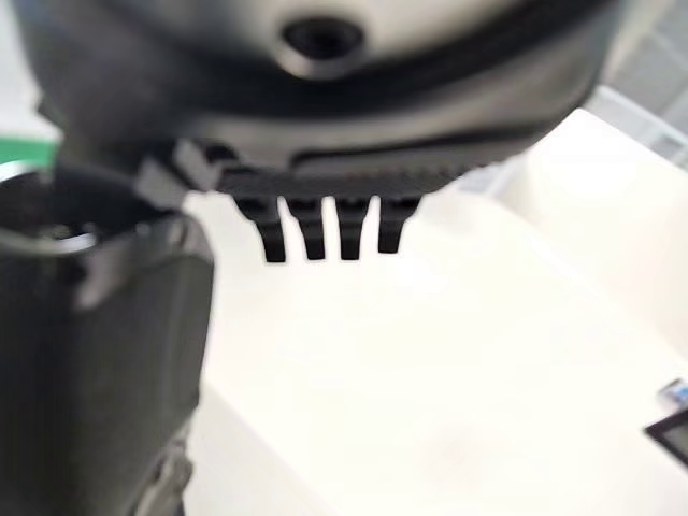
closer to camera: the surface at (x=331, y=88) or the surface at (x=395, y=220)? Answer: The surface at (x=331, y=88) is nearer.
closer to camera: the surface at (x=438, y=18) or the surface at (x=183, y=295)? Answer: The surface at (x=438, y=18) is nearer.
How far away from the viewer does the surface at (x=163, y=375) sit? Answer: It's roughly 7.0 centimeters from the lens.
